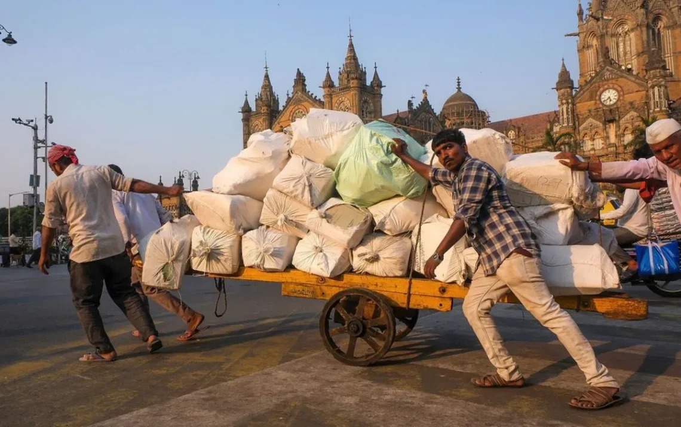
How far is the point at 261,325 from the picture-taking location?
6.20 meters

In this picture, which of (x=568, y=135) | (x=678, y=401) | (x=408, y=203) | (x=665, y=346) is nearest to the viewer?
(x=678, y=401)

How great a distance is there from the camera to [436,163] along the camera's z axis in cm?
413

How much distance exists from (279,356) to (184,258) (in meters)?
1.17

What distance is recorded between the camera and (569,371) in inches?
155

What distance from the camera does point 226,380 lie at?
389cm

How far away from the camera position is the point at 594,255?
136 inches

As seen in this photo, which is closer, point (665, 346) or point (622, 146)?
point (665, 346)

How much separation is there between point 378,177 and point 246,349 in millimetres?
2065

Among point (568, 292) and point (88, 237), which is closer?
point (568, 292)

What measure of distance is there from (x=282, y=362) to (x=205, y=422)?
4.61ft

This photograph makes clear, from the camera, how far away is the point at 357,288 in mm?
4105

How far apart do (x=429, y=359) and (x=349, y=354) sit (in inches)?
27.1

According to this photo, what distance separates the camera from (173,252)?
15.5ft

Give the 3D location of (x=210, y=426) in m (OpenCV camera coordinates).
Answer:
(-0.70, 1.14, 2.96)

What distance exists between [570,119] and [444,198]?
54569 mm

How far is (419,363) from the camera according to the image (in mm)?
4273

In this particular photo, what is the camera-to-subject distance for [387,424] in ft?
9.68

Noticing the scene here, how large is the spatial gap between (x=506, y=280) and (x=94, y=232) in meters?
3.28

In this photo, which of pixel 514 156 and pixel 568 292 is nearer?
pixel 568 292

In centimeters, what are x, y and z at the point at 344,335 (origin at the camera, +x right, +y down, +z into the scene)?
(4, 119, 537)

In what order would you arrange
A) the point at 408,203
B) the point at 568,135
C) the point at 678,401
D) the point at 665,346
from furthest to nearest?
the point at 568,135 > the point at 665,346 > the point at 408,203 > the point at 678,401

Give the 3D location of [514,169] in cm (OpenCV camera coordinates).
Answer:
(124, -31, 392)
